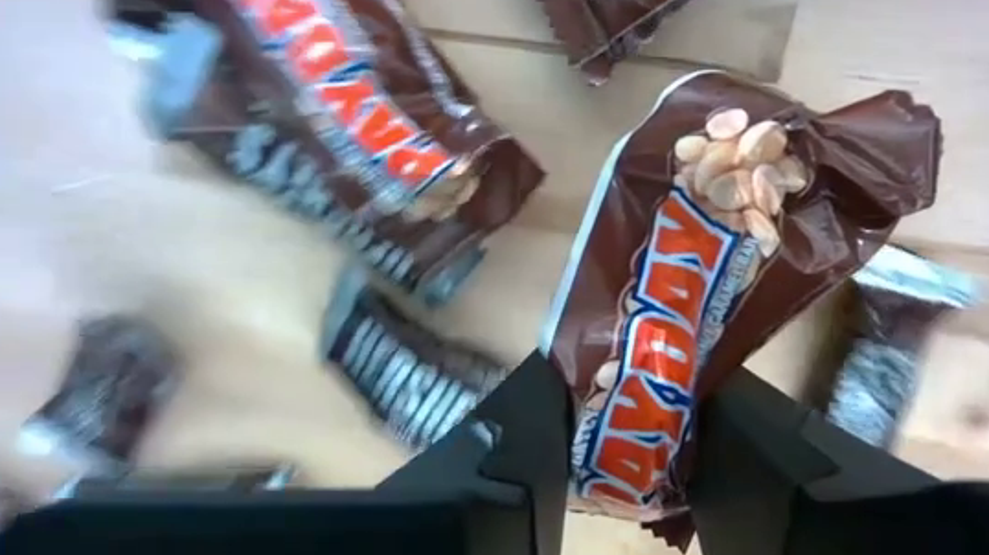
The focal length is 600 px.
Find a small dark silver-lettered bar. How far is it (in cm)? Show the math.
Location: (412, 375)
Endpoints: (368, 405), (422, 324)
Span in the image = sqrt((422 - 368)**2 + (405 - 324)**2) = 97 px
Actual span ~ 2.6 cm
Distance = focal length * actual span / span in the image = 600 * 2.6 / 97 = 16.1 cm
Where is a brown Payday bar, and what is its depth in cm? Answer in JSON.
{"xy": [699, 337], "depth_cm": 8.0}
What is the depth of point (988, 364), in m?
0.153
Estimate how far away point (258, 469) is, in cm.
18.9
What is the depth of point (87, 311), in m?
0.176
